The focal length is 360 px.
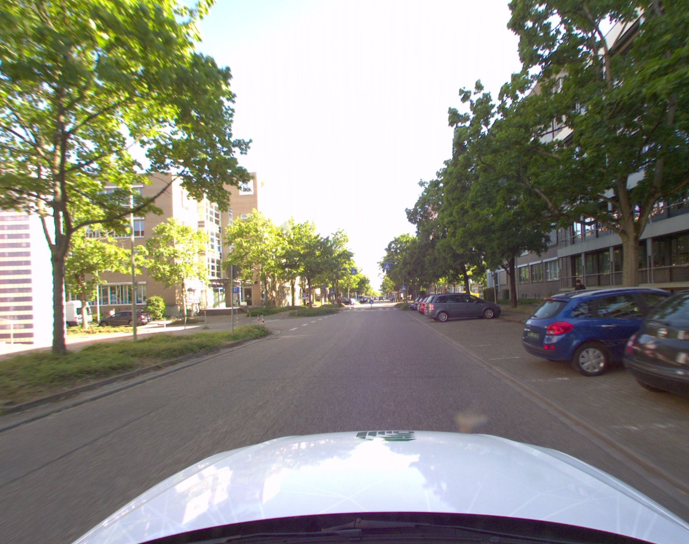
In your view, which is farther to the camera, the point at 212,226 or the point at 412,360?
the point at 212,226

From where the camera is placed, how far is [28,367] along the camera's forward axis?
26.0ft

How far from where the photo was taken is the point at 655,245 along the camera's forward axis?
72.6ft

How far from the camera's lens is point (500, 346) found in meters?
9.65

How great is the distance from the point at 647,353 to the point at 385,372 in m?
4.37

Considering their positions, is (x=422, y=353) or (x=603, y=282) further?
(x=603, y=282)

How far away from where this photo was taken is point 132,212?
11.7 meters

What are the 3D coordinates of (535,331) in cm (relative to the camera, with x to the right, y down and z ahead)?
(363, 111, 632)

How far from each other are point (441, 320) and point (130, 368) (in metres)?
15.2

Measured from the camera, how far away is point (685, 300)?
159 inches

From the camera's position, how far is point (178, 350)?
1069cm

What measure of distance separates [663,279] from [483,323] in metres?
14.5

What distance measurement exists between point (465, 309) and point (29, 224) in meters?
22.0

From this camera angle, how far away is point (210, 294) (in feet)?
162

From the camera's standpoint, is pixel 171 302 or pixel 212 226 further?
pixel 212 226

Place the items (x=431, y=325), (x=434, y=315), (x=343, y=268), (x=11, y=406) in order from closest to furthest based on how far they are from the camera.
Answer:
(x=11, y=406), (x=431, y=325), (x=434, y=315), (x=343, y=268)

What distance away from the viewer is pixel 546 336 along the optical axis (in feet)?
20.0

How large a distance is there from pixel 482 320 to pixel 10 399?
713 inches

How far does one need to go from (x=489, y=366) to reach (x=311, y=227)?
3470 cm

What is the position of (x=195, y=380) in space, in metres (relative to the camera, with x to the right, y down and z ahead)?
(-3.09, 2.25, 7.68)

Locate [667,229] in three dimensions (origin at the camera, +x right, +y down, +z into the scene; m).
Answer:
(19.37, -2.55, 19.54)

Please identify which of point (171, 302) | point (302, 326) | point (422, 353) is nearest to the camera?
point (422, 353)

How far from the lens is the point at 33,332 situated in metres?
18.0
